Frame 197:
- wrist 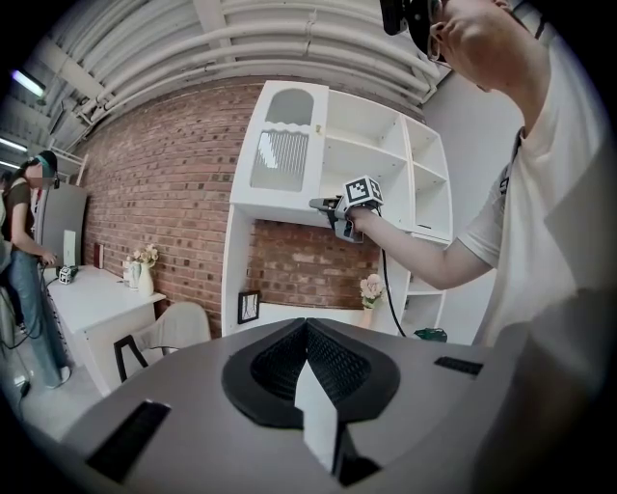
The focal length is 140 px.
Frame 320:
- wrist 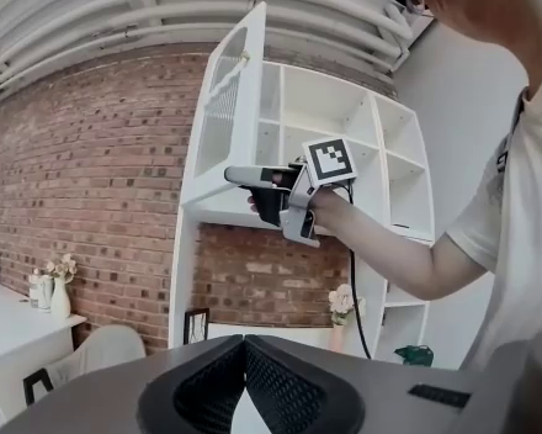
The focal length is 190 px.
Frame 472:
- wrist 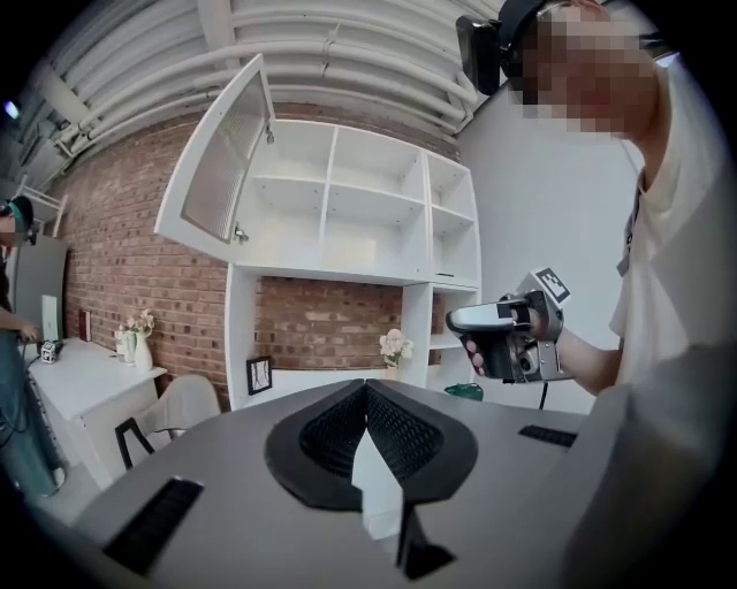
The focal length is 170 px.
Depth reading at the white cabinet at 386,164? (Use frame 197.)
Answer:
586 mm
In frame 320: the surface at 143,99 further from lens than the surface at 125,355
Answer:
yes
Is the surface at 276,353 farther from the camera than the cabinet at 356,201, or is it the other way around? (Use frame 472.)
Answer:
the surface at 276,353
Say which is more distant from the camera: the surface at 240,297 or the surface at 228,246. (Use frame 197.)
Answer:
the surface at 240,297
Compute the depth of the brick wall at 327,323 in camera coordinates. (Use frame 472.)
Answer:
839 mm
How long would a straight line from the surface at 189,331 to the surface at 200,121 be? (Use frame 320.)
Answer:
729 mm
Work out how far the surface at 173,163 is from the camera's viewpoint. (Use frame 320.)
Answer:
823 mm
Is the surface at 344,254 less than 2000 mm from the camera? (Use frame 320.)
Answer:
yes
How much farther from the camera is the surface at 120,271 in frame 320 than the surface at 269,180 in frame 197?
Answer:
211 mm
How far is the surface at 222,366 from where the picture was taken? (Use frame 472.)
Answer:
691 mm
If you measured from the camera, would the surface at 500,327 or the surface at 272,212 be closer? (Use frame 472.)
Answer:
the surface at 500,327
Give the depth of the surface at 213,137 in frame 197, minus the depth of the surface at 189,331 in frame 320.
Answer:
176 mm
